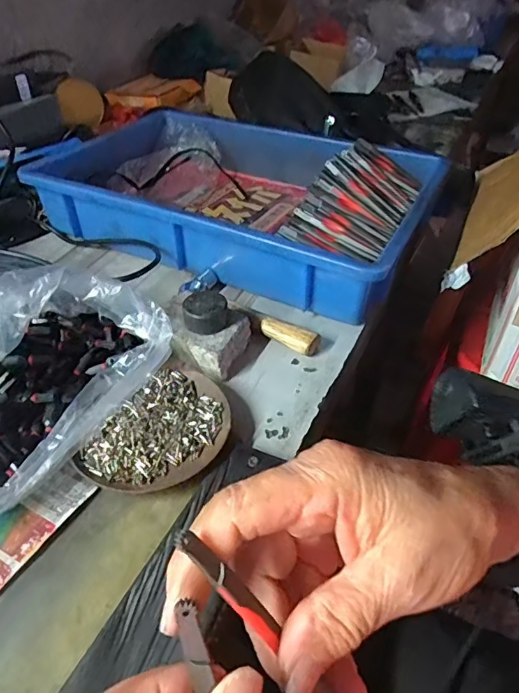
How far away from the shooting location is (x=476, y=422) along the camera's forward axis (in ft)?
0.759

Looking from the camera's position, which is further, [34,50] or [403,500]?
[34,50]

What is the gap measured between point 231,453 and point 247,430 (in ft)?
0.097

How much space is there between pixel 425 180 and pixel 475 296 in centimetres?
60.5

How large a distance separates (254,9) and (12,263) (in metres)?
1.004

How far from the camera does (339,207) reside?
0.520m

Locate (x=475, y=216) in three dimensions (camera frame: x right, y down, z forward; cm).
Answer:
(25.4, -15.2, 56.6)

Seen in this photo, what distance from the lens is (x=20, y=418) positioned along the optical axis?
35.8 cm

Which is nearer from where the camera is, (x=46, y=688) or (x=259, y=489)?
(x=259, y=489)

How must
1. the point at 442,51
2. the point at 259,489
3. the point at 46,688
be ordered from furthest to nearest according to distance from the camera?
the point at 442,51 → the point at 46,688 → the point at 259,489

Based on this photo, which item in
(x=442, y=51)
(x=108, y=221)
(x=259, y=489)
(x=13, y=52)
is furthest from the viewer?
(x=442, y=51)

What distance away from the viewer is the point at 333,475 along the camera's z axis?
169 mm

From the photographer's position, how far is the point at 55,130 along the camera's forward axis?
69.6 centimetres

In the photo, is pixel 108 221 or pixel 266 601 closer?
pixel 266 601

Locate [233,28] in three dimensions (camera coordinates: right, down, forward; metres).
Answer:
(-0.061, -0.727, 1.102)

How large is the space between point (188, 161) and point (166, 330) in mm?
418

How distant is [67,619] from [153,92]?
34.05 inches

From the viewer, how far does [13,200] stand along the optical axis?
60.5 cm

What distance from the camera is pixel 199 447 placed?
342mm

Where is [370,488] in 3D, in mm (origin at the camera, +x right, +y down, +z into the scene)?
(39, 50, 170)

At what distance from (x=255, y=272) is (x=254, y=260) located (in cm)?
1.5

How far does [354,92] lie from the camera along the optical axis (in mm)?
896

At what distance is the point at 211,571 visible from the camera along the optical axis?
0.513ft
